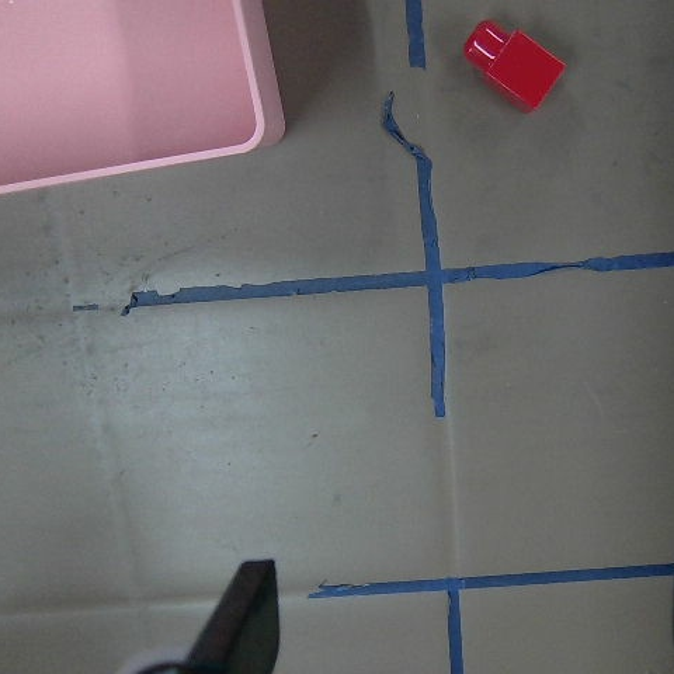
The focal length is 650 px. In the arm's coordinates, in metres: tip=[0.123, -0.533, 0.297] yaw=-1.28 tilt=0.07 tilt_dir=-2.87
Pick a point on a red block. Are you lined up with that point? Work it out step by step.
Red block: at (513, 62)
Where the gripper would land: (442, 342)
Error right in the image ≈ 0.044 m
Error up in the image ≈ 0.175 m
Image right, in the arm's axes = (cos(yaw), sin(yaw)) = (cos(-1.28), sin(-1.28)) = (0.287, -0.958)
Image up, in the arm's axes = (-sin(yaw), cos(yaw)) = (0.958, 0.287)
Move = error right · image right + error up · image up = 0.044 · (0.287, -0.958) + 0.175 · (0.958, 0.287) = (0.180, 0.008) m
New position = tip + move = (0.123, -0.533) + (0.180, 0.008) = (0.303, -0.525) m
Distance to move = √(0.180² + 0.008²) = 0.180 m
Lined up (within 0.02 m)? 0.180 ≥ 0.02, so no
